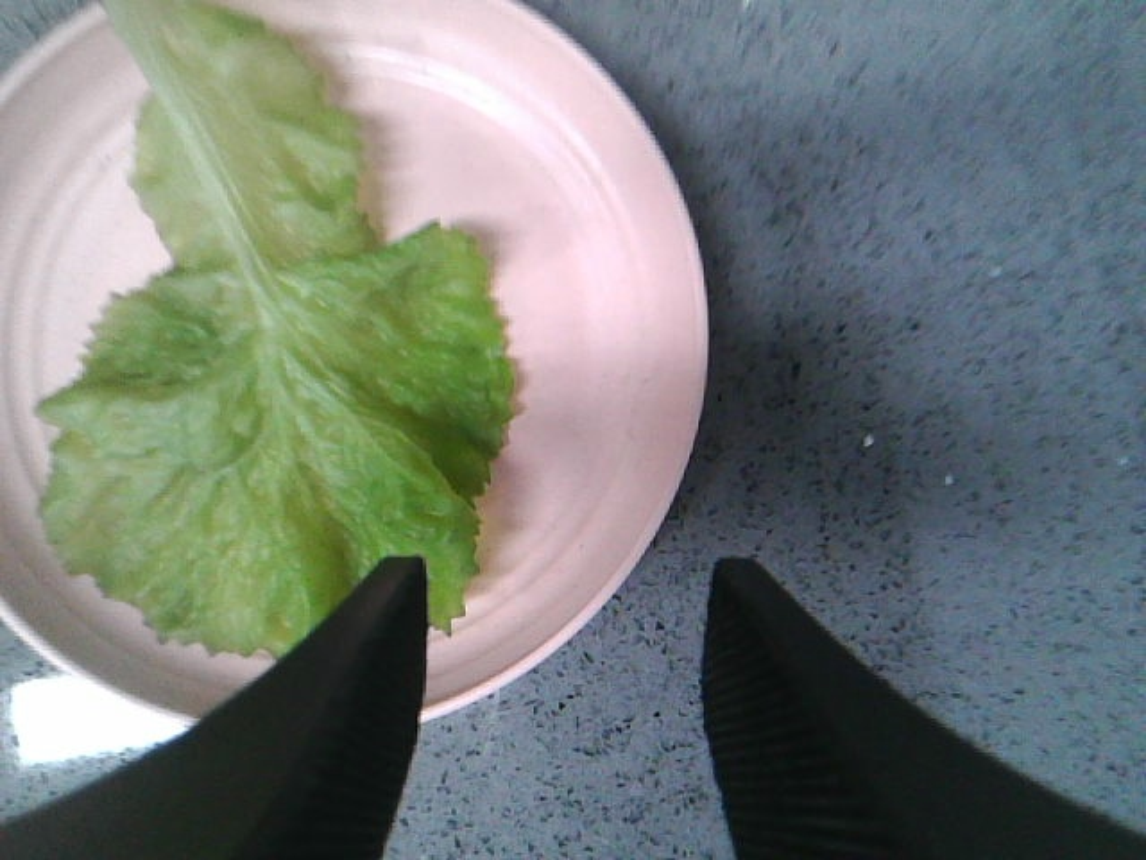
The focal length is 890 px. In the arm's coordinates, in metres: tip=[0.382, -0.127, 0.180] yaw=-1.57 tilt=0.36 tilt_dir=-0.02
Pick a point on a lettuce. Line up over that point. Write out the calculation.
Lettuce: pixel (283, 412)
Where the gripper would land: (558, 508)
Offset right in the image ≈ -0.069 m
Offset up in the image ≈ 0.024 m
Image right, in the arm's axes = (cos(yaw), sin(yaw)) = (cos(-1.57), sin(-1.57)) = (0.001, -1.000)
Image up, in the arm's axes = (-sin(yaw), cos(yaw)) = (1.000, 0.001)
Move = offset right × image right + offset up × image up = -0.069 × (0.001, -1.000) + 0.024 × (1.000, 0.001) = (0.024, 0.069) m
Target = tip + move = (0.382, -0.127) + (0.024, 0.069) = (0.406, -0.058) m
Length of the move = √(0.024² + 0.069²) = 0.073 m
Lined up before moving (within 0.02 m)? 0.073 ≥ 0.02, so no
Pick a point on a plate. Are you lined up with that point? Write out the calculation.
Plate: pixel (504, 138)
Where the gripper would land: (558, 508)
Offset right in the image ≈ -0.017 m
Offset up in the image ≈ 0.100 m
Image right, in the arm's axes = (cos(yaw), sin(yaw)) = (cos(-1.57), sin(-1.57)) = (0.001, -1.000)
Image up, in the arm's axes = (-sin(yaw), cos(yaw)) = (1.000, 0.001)
Move = offset right × image right + offset up × image up = -0.017 × (0.001, -1.000) + 0.100 × (1.000, 0.001) = (0.100, 0.017) m
Target = tip + move = (0.382, -0.127) + (0.100, 0.017) = (0.482, -0.110) m
Length of the move = √(0.100² + 0.017²) = 0.101 m
Lined up (within 0.02 m)? 0.101 ≥ 0.02, so no
